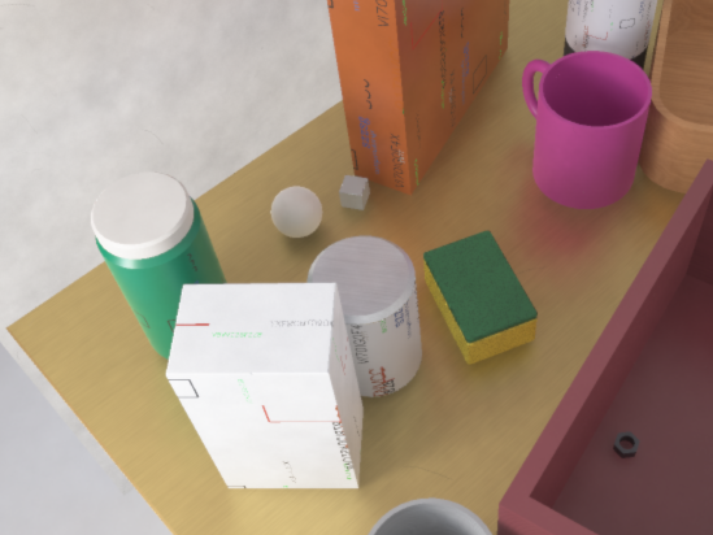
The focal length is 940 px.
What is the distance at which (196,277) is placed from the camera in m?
0.665

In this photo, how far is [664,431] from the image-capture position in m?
0.661

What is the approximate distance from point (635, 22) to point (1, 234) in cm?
64.4

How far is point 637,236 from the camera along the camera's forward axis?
2.519 feet

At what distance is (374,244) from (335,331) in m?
0.109

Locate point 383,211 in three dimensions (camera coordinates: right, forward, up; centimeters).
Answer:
(2.4, 81.1, 4.9)

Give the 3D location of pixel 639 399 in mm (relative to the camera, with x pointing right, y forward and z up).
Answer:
(208, 678, -97)

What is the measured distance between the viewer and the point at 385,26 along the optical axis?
676mm

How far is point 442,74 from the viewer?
78.2 cm

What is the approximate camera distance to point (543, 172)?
2.580 feet

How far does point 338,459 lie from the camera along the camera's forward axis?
624 millimetres

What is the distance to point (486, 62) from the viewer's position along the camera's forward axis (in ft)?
2.862

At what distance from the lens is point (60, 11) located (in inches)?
34.02

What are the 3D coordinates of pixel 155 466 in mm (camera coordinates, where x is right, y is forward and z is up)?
(-147, 692, -146)
